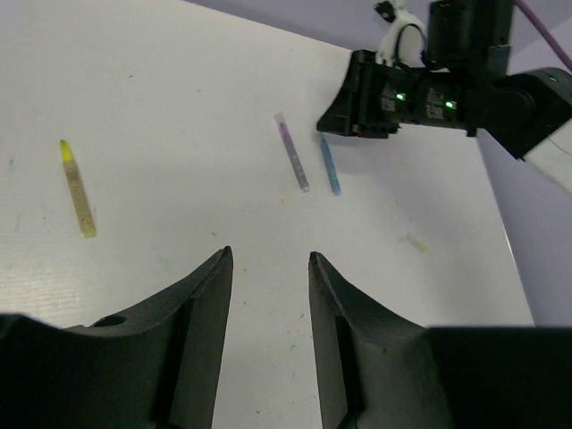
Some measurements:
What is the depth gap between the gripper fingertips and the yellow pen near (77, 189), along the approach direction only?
6.4 in
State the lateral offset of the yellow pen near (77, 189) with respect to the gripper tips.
8.2 in left
